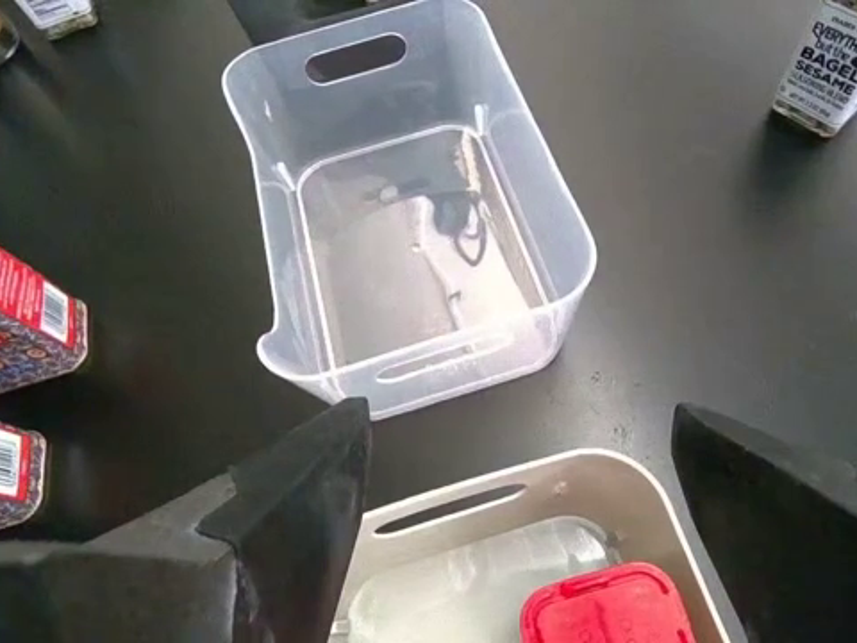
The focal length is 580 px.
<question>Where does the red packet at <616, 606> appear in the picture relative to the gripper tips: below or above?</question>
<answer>below</answer>
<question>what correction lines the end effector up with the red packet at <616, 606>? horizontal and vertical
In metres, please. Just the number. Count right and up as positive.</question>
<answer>[+0.03, -0.08]</answer>
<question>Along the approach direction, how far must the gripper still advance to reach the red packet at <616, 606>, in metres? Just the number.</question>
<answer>0.04</answer>
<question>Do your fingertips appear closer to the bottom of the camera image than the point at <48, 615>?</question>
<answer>no</answer>
